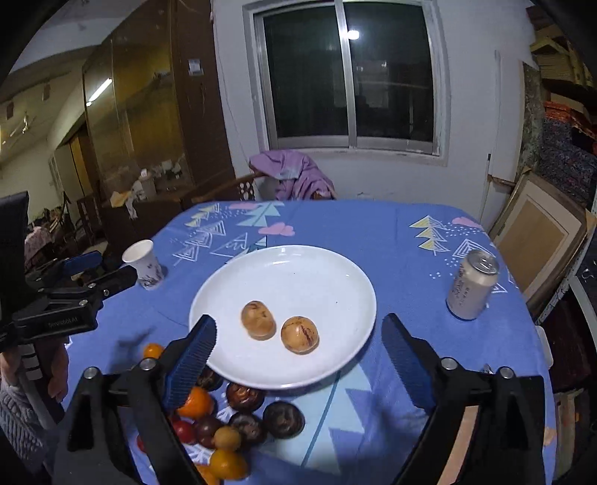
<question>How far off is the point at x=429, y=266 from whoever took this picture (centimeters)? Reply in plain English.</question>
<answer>From the viewpoint of this photo, the point at x=429, y=266 is 37.1cm away.</answer>
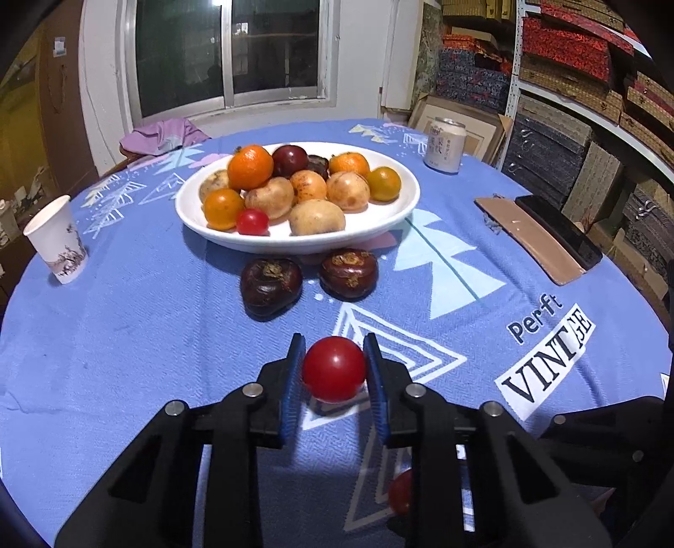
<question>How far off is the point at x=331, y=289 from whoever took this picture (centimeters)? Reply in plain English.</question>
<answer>From the viewpoint of this photo, the point at x=331, y=289 is 18.1cm away.</answer>
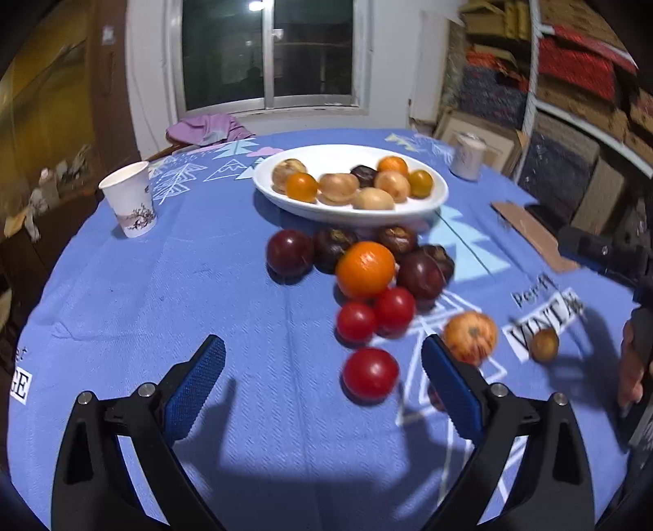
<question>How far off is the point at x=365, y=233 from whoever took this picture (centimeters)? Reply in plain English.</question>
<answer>From the viewpoint of this photo, the point at x=365, y=233 is 24.9cm away.</answer>
